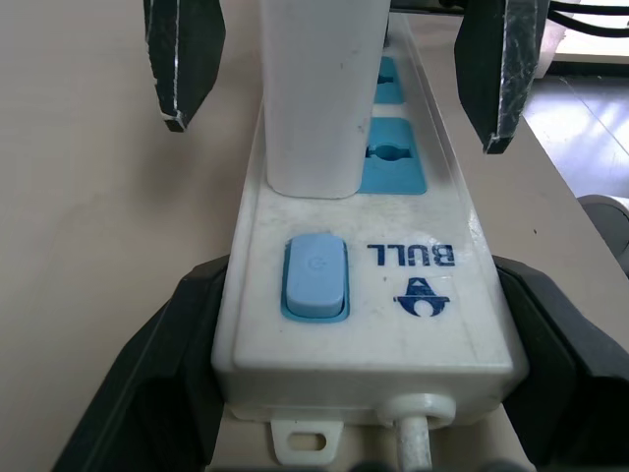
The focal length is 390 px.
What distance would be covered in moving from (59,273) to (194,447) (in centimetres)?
7.5

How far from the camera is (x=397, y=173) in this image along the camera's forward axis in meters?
0.101

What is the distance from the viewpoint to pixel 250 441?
84mm

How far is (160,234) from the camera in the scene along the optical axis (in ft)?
0.404

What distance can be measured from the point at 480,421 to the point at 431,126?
0.083m

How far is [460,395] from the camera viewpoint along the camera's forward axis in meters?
0.074

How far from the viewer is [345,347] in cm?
6.9

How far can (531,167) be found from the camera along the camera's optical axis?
15.2 centimetres

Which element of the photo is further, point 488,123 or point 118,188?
point 118,188

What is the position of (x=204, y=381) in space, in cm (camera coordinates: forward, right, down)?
(6.8, -1.9, 2.5)

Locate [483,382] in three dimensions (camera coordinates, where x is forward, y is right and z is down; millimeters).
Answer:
(70, 31, 26)

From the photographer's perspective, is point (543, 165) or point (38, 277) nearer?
point (38, 277)

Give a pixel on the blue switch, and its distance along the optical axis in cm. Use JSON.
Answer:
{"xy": [314, 275], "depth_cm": 7.6}

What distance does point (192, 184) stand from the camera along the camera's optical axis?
0.448ft

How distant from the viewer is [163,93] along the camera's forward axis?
79 mm

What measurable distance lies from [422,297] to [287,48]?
0.055 m

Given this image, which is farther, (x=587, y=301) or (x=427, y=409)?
(x=587, y=301)
